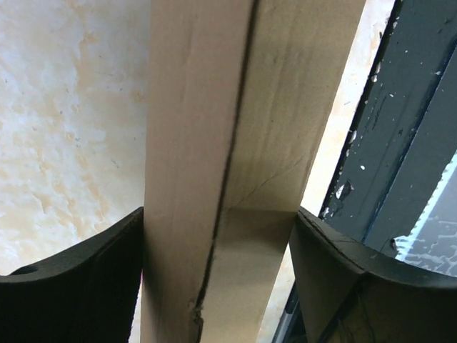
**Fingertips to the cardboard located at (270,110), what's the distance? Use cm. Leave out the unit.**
6.6

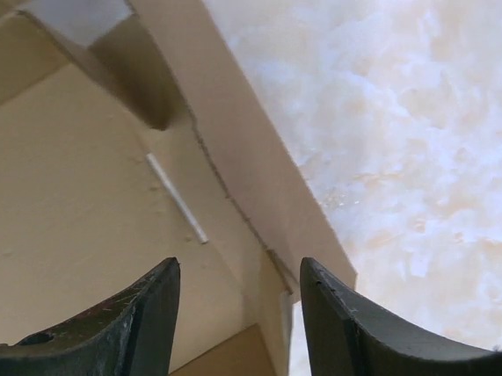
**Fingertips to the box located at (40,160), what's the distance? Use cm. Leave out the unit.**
12.9

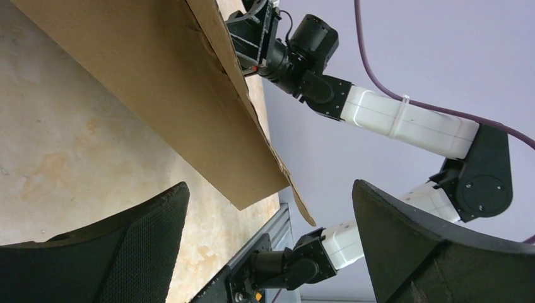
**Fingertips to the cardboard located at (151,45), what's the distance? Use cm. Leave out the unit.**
10.8

